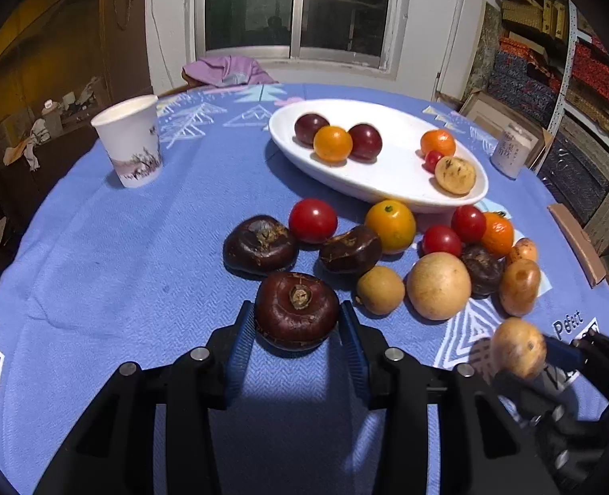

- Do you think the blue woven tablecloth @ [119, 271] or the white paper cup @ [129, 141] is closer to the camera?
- The blue woven tablecloth is nearer the lens.
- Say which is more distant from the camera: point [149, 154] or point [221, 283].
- Point [149, 154] is further away.
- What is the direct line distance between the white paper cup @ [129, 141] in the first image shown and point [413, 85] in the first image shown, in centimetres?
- It's about 154.6 centimetres.
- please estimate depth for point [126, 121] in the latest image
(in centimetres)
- 15.3 centimetres or so.
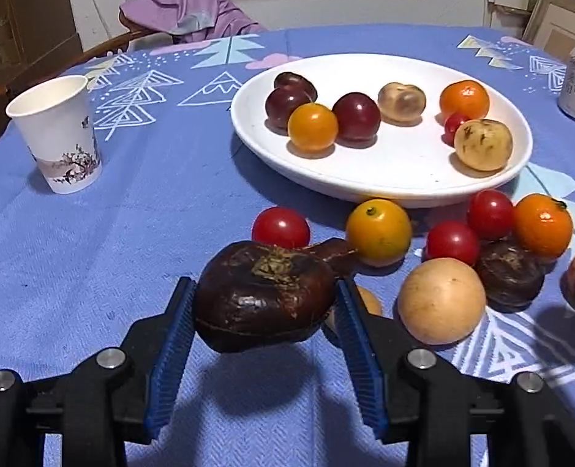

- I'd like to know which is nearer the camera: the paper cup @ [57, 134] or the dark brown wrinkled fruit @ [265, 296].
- Closer: the dark brown wrinkled fruit
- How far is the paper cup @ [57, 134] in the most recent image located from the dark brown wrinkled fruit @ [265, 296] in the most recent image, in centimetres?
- Roughly 23.1 centimetres in a straight line.
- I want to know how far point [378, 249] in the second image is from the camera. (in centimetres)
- About 19.6 centimetres.
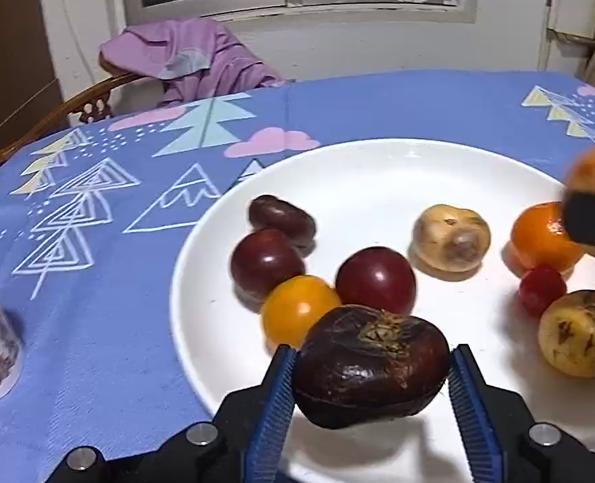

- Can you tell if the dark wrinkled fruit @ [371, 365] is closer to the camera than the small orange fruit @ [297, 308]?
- yes
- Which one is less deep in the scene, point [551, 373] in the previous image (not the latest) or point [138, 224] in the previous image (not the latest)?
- Point [551, 373] in the previous image (not the latest), by the look of it.
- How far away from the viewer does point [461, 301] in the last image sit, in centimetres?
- Depth: 21.0 centimetres.
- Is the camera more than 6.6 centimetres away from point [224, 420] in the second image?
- yes
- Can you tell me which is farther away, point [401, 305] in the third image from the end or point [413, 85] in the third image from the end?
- Point [413, 85] in the third image from the end.
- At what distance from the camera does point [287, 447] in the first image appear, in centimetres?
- Somewhere near 8.9 centimetres.
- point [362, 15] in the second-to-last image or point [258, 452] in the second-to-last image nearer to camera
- Point [258, 452] in the second-to-last image, it seems.
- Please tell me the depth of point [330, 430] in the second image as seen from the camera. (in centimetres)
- It's roughly 14.9 centimetres from the lens.
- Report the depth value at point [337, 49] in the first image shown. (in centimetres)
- 106.8 centimetres.
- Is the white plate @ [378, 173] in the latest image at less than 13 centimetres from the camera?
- no
